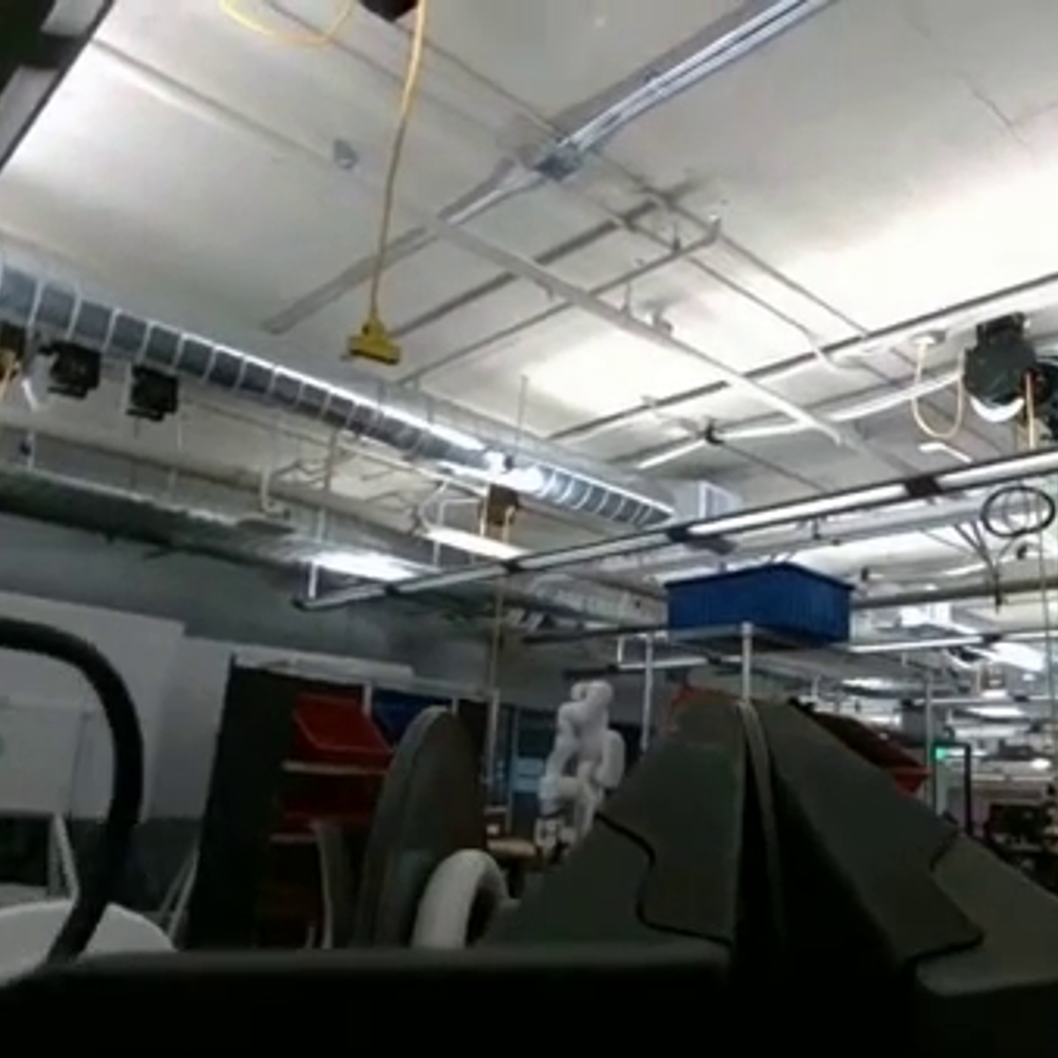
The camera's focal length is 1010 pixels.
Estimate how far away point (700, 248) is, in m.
3.472
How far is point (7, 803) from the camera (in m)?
4.073
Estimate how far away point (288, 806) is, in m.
4.410
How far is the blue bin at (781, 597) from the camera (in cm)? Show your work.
Actual span ≈ 61.6 cm
Opposite edges: (668, 593), (849, 609)
Apparent span = sqrt((849 - 668)^2 + (609 - 593)^2) = 182 px
Depth = focal length * actual span / apparent span = 1010 * 61.6 / 182 = 341.8 cm
